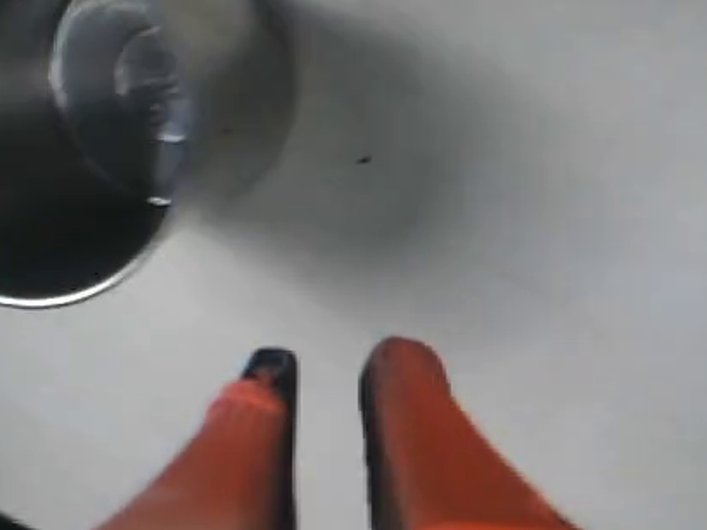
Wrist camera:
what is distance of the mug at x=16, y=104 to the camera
22.6 cm

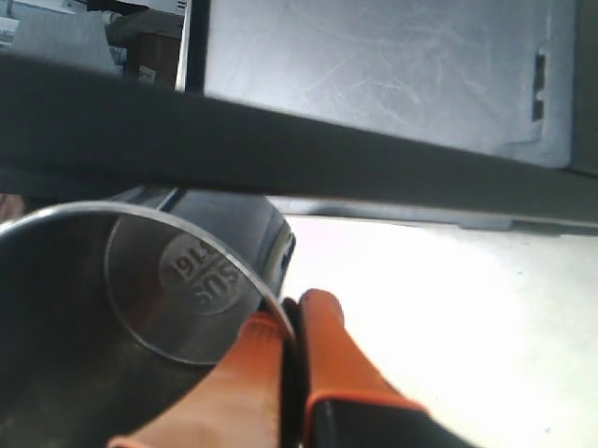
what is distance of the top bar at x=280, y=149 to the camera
6.2 cm

